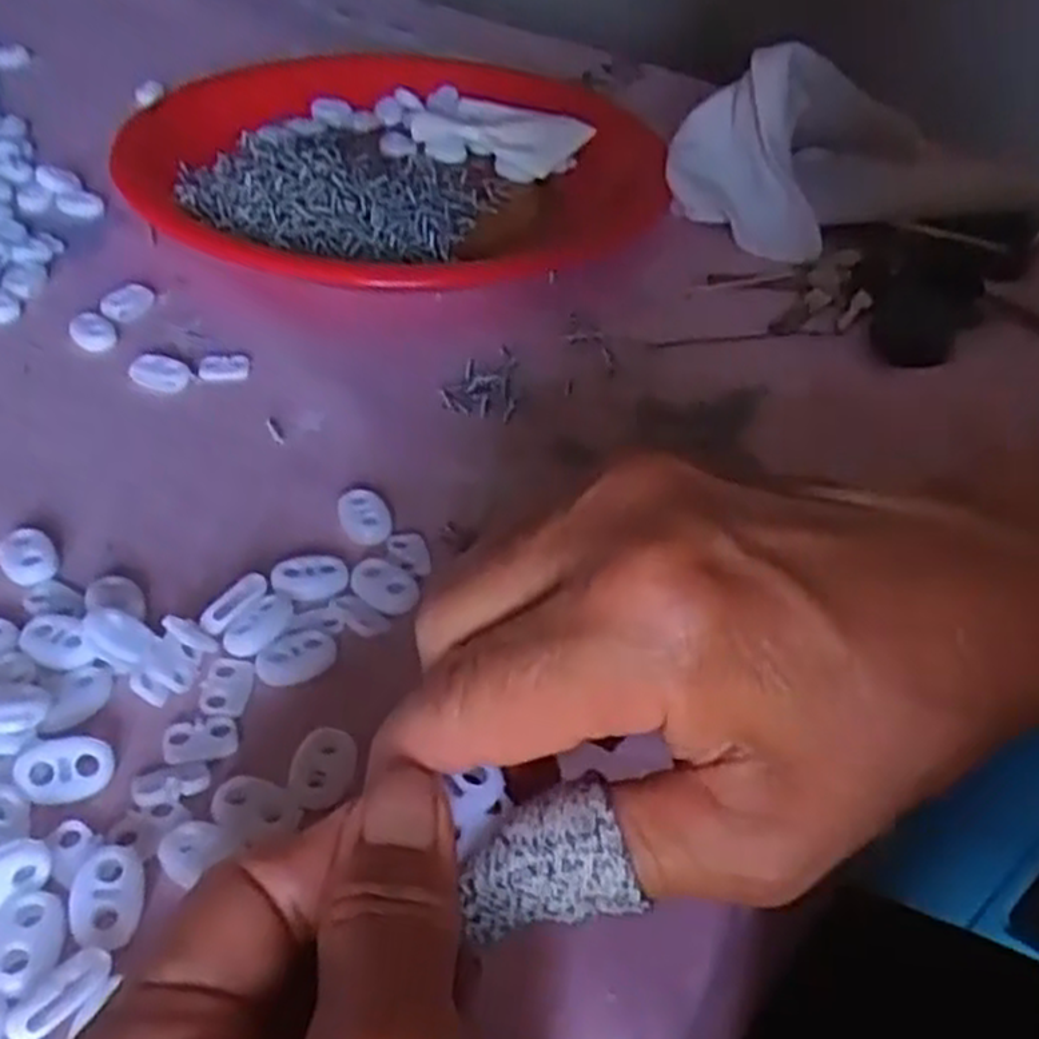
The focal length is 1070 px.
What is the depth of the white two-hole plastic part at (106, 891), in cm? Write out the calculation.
Edge pixels: (109, 844), (108, 951)
True span ~ 2.3 cm
Span in the image = sqrt((109 - 108)**2 + (951 - 844)**2) = 107 px
Depth = focal length * true span / span in the image = 1070 * 2.3 / 107 = 23.0 cm
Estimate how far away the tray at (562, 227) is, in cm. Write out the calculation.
Edge pixels: (108, 171), (663, 171)
True span ~ 27.1 cm
Span in the image = 663 - 108 = 555 px
Depth = focal length * true span / span in the image = 1070 * 27.1 / 555 = 52.2 cm
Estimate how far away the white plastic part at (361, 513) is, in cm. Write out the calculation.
Edge pixels: (366, 488), (366, 547)
True span ~ 1.9 cm
Span in the image = 547 - 488 = 59 px
Depth = focal length * true span / span in the image = 1070 * 1.9 / 59 = 34.5 cm
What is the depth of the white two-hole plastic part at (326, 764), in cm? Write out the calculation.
Edge pixels: (322, 727), (322, 811)
True span ~ 2.1 cm
Span in the image = 811 - 727 = 84 px
Depth = focal length * true span / span in the image = 1070 * 2.1 / 84 = 26.8 cm
